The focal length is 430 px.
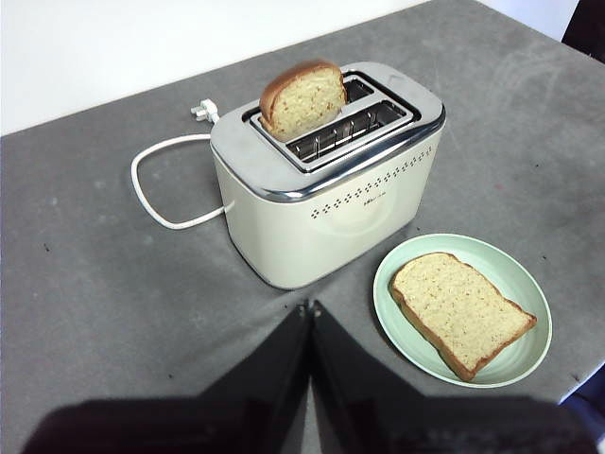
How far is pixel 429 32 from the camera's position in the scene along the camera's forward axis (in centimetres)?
96.4

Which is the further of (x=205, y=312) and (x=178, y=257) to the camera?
(x=178, y=257)

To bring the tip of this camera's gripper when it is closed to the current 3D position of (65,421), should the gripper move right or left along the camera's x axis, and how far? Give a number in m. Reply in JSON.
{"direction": "left", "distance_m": 0.030}

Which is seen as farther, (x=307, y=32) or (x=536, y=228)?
(x=307, y=32)

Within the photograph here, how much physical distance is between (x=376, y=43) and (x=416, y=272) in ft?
2.016

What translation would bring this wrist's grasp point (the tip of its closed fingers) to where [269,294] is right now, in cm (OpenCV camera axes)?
(-4.9, 5.6, 39.5)

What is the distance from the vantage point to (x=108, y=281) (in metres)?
0.539

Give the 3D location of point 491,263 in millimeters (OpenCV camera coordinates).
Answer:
(232, 46, 551)

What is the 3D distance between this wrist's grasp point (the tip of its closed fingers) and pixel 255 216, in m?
0.300

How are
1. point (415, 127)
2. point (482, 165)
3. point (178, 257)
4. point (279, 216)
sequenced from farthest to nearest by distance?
1. point (482, 165)
2. point (178, 257)
3. point (415, 127)
4. point (279, 216)

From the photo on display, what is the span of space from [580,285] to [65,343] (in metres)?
0.621

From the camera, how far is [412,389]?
0.268 feet

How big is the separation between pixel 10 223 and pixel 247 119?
0.389 meters

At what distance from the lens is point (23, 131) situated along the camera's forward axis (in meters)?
0.722

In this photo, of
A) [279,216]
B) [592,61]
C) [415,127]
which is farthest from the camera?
[592,61]

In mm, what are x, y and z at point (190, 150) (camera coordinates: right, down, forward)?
(-193, -125, 697)

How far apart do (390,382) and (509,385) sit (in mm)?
449

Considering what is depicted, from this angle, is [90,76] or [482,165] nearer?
[482,165]

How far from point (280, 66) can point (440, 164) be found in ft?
1.292

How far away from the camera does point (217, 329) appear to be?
499 mm

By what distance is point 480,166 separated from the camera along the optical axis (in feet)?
2.234

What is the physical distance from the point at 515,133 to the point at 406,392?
2.484 feet

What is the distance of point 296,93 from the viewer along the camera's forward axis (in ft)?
1.447

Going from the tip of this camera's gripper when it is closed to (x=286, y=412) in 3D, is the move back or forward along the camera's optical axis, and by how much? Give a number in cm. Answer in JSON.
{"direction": "back", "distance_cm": 4.4}

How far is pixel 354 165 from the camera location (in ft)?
1.350

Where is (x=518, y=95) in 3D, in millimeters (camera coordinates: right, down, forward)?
(390, -248, 806)

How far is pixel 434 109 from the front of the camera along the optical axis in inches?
18.47
